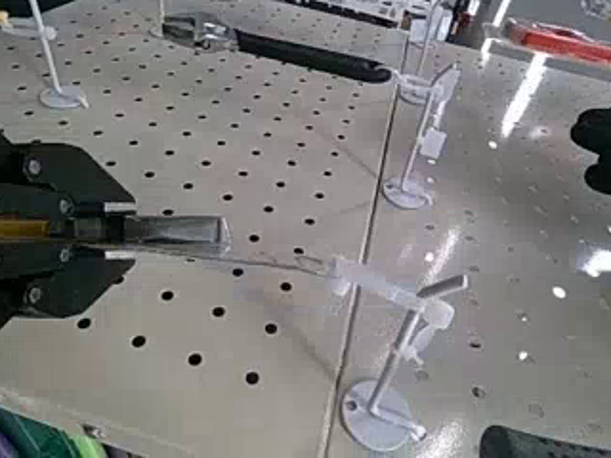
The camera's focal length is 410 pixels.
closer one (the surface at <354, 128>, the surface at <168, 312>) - The surface at <168, 312>.
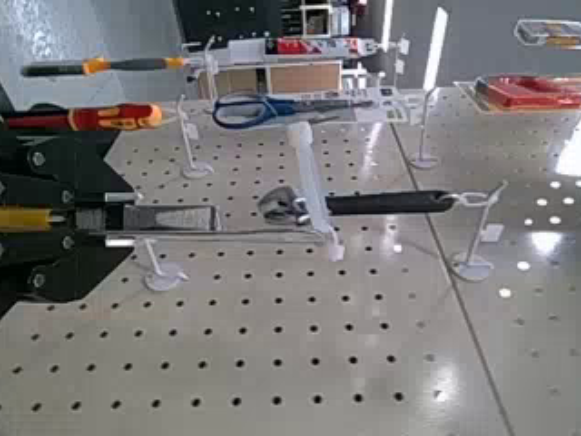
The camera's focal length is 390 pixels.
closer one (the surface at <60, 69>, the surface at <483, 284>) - The surface at <483, 284>.
